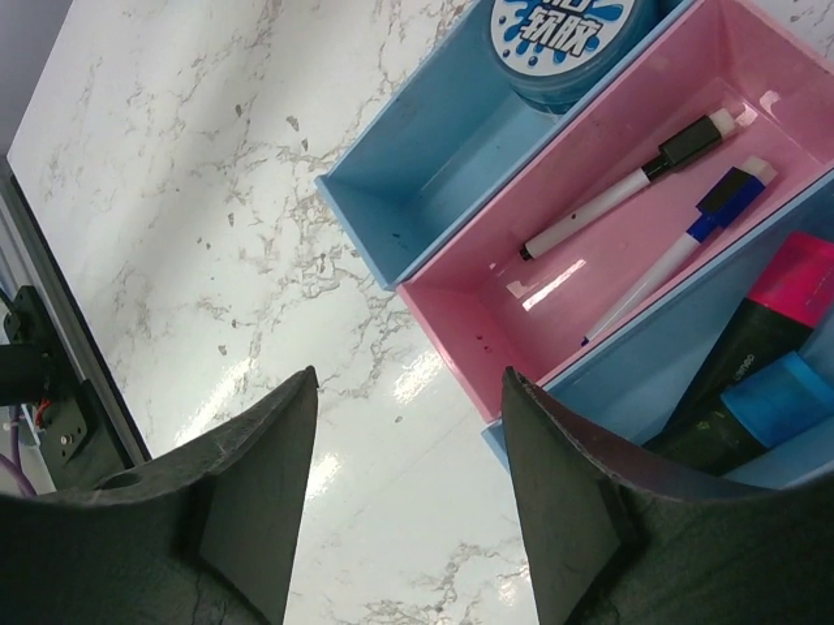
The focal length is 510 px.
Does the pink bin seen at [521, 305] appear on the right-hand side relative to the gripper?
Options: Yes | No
Yes

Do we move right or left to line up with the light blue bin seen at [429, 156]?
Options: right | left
right

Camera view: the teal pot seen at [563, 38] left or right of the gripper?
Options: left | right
right

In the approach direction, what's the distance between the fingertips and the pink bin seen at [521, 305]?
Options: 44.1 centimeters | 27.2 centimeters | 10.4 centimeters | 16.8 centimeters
10.4 centimeters

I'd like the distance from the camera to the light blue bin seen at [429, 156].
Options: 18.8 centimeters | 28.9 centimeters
28.9 centimeters

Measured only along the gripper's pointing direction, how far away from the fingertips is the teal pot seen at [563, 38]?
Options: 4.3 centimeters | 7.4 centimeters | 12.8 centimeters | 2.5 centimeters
12.8 centimeters

